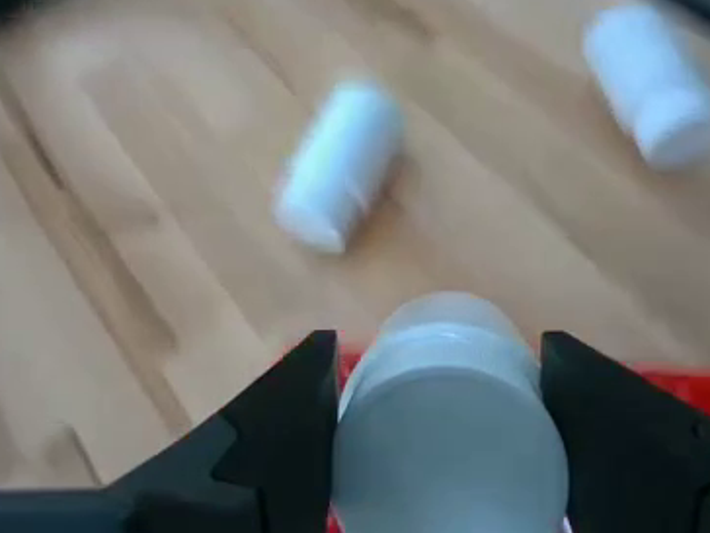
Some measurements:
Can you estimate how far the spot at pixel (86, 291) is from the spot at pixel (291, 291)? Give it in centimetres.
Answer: 10.2 centimeters
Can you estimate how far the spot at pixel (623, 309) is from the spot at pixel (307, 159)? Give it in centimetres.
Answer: 14.8 centimeters
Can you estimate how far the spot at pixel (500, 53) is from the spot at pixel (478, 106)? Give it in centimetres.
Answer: 3.6 centimeters
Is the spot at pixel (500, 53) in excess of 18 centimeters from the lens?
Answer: yes
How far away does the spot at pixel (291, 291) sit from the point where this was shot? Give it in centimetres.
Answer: 29.0 centimeters
